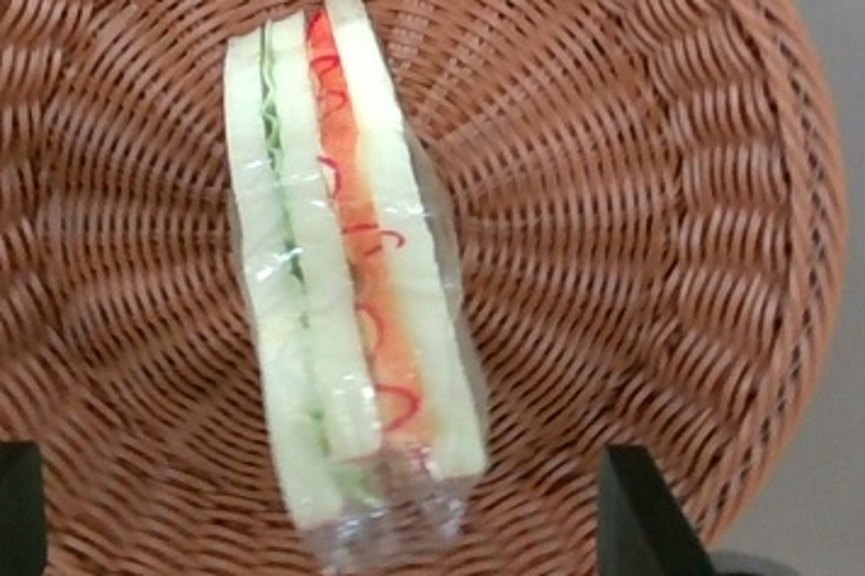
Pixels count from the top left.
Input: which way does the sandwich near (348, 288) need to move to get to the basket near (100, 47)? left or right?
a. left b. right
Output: a. left
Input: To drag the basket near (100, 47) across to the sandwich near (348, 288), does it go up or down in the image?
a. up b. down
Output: b. down
